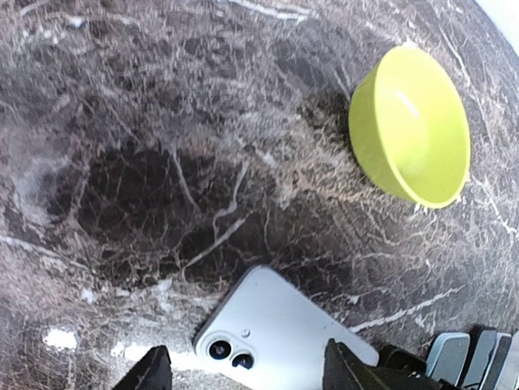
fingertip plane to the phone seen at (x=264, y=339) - 6.4 centimetres
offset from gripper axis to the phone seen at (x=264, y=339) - 1.2 centimetres to the right and 6.6 centimetres down
